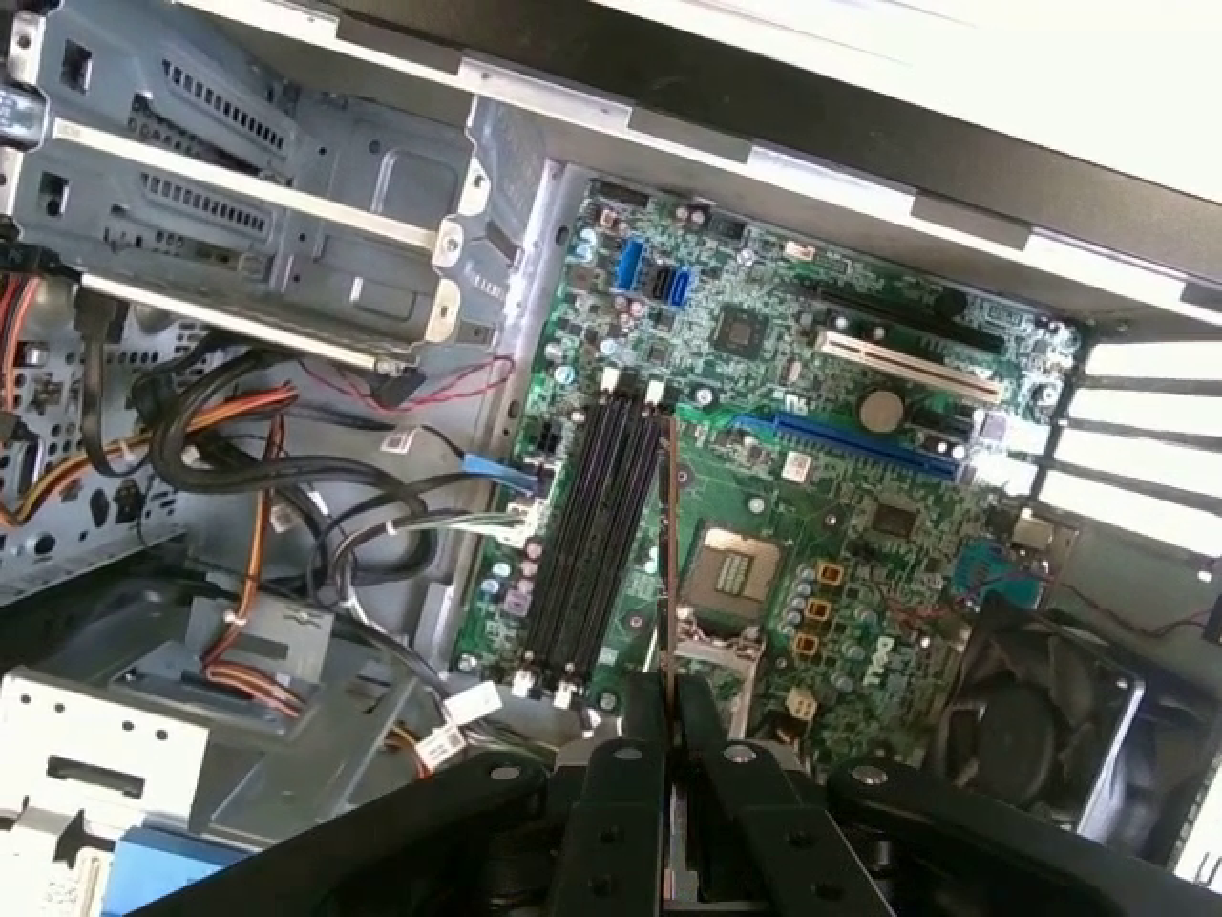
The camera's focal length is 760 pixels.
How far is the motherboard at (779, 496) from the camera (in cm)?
36.1
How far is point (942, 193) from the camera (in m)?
0.190
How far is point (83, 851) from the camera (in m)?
0.226
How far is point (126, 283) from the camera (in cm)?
21.8
